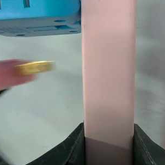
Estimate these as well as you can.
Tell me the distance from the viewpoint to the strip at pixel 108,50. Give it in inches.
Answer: 4.2 in
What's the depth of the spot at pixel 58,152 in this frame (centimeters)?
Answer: 9.2 cm
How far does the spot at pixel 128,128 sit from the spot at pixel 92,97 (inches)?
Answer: 1.0 in
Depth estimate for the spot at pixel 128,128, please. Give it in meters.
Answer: 0.109 m
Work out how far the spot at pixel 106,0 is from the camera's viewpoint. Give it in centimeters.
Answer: 10.4 cm
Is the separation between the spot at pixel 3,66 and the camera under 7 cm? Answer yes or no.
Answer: no
